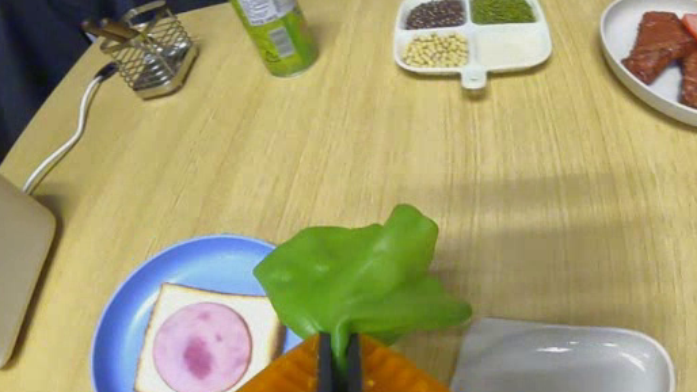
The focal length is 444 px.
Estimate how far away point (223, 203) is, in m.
0.384
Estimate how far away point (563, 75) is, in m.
0.362
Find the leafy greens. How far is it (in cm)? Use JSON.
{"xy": [361, 278], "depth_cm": 15.5}
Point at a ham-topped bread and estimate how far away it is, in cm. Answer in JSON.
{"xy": [203, 347], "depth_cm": 26.0}
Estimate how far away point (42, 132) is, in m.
0.595
